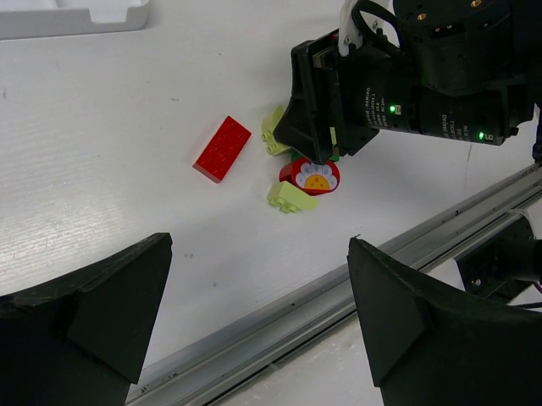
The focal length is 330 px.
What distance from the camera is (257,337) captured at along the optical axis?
35.8 centimetres

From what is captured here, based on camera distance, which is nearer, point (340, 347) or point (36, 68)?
point (36, 68)

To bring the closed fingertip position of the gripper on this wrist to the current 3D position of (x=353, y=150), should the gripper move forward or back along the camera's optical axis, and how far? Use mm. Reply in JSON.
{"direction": "forward", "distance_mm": 138}

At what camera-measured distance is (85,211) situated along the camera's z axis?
29.8cm

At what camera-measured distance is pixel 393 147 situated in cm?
46.7

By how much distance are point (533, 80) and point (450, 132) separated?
0.054m

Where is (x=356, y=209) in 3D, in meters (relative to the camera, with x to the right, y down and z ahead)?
(0.111, 0.004, 0.428)

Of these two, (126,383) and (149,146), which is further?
(149,146)

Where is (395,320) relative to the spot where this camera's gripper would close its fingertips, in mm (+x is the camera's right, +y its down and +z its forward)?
(41, 15, -58)

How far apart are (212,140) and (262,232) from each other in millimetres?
112

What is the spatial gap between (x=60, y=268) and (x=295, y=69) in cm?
25.9

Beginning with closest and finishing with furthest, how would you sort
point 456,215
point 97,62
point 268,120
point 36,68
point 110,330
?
point 110,330 → point 36,68 → point 97,62 → point 268,120 → point 456,215

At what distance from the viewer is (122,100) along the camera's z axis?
0.320m

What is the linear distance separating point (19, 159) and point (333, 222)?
325 millimetres

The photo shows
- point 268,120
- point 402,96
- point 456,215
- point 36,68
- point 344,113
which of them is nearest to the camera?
point 402,96

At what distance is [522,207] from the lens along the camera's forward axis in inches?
23.39

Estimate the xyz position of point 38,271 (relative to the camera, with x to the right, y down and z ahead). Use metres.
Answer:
(-0.197, 0.056, 0.278)

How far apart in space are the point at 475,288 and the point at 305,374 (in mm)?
304

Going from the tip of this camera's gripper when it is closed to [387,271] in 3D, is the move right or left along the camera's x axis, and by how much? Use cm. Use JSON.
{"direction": "right", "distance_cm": 4.1}

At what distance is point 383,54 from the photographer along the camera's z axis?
10.02 inches

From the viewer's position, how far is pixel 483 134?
206 millimetres

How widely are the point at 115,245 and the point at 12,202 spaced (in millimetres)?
89

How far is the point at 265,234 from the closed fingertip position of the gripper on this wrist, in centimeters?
22.2

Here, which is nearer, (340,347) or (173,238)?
(173,238)

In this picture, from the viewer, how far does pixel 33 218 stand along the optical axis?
0.280 meters

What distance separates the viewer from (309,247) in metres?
0.393

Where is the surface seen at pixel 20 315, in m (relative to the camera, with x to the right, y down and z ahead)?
(-0.047, 0.021, 0.062)
